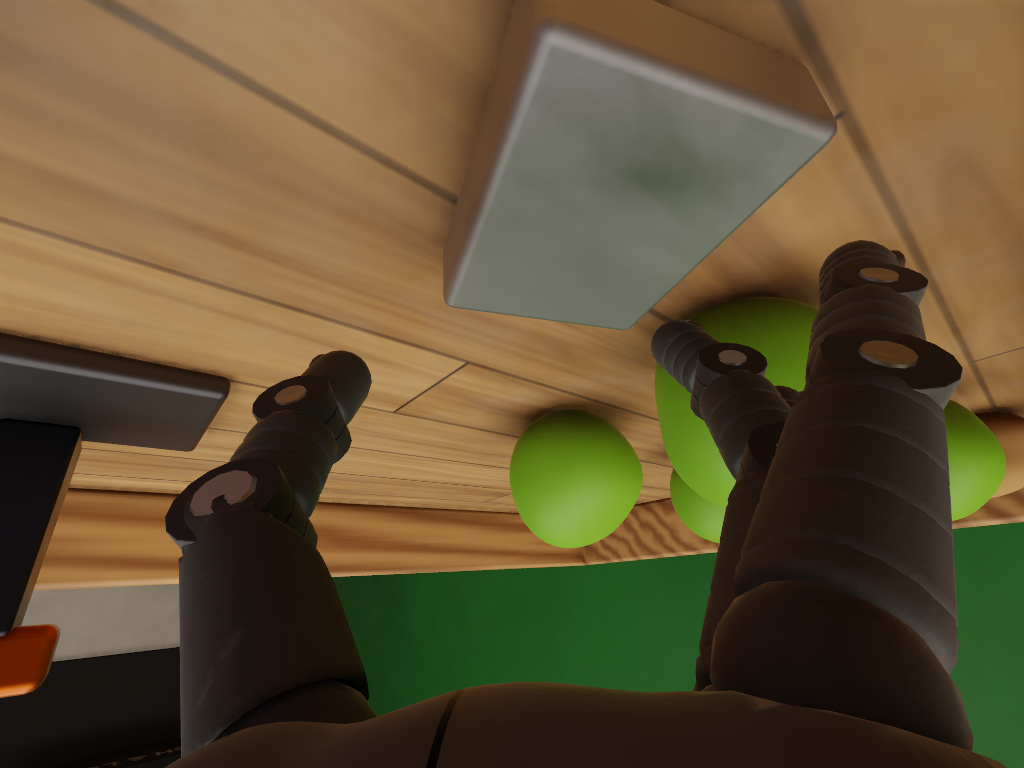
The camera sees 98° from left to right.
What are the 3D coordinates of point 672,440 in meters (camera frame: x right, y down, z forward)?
(0.098, 0.035, 0.271)

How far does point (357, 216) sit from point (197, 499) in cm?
14.5

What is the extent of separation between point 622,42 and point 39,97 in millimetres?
180

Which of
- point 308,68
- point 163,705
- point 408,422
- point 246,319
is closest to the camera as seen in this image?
point 308,68

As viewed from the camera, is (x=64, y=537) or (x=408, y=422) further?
(x=64, y=537)

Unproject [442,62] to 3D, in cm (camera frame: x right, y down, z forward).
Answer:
(-2.2, -10.1, 13.9)

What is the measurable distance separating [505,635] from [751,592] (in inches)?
75.69

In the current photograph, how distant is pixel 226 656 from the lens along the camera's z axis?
0.061 meters

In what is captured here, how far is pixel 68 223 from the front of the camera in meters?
0.187

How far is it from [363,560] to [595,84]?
810 millimetres

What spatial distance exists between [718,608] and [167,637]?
13.910 ft

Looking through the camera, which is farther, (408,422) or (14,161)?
(408,422)

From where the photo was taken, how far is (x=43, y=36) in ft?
0.413

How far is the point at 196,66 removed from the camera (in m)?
0.136

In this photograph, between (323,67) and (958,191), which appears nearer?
(323,67)

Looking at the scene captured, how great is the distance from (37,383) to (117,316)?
0.087 meters

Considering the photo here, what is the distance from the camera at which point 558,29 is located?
103 mm

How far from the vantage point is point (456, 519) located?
3.015 ft

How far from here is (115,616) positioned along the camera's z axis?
295.3 cm

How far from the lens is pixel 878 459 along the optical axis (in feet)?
0.166

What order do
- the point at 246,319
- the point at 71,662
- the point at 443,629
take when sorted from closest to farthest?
1. the point at 246,319
2. the point at 443,629
3. the point at 71,662

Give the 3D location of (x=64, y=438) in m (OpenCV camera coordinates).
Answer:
(-0.336, 0.041, 0.332)

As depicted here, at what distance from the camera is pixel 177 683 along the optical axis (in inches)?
118.50
